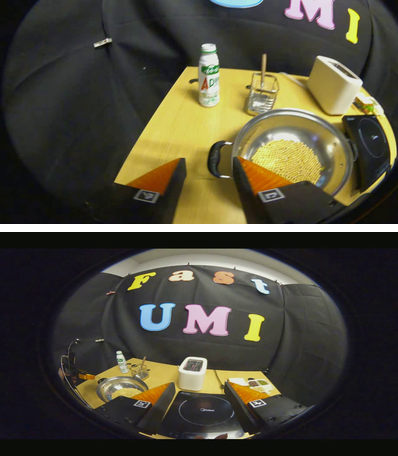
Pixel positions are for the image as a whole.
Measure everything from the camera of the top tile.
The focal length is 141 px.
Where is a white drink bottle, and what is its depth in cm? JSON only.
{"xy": [208, 76], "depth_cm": 34.1}
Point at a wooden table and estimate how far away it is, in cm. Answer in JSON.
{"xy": [173, 132], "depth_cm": 31.4}
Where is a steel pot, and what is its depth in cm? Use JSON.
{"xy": [299, 128], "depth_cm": 27.7}
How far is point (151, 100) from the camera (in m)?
0.750
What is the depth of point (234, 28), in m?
0.590
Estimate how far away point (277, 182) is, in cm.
8.0
